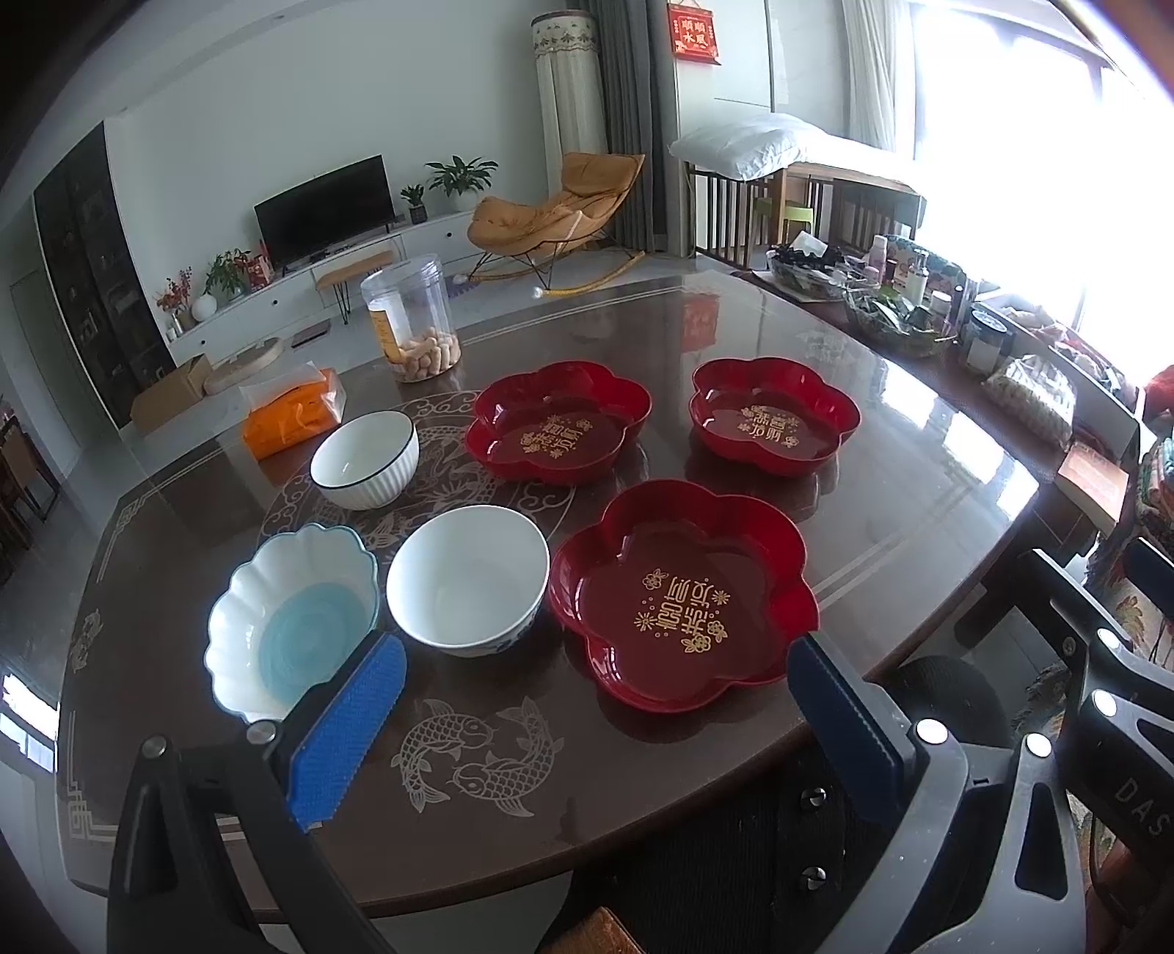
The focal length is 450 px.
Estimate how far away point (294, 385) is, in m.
0.485
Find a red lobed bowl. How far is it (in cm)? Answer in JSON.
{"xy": [768, 412], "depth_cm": 45.6}
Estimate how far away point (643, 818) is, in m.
0.218
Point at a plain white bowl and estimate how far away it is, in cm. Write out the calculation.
Pixel: (467, 581)
Endpoints: (442, 650), (493, 506)
Span in the image = sqrt((493 - 442)^2 + (650 - 506)^2) = 153 px
Real span: about 10.8 cm
Distance = focal length * real span / span in the image = 450 * 10.8 / 153 = 31.8 cm
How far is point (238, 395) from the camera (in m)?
1.840
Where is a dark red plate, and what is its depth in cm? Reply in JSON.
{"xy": [560, 422], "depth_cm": 46.8}
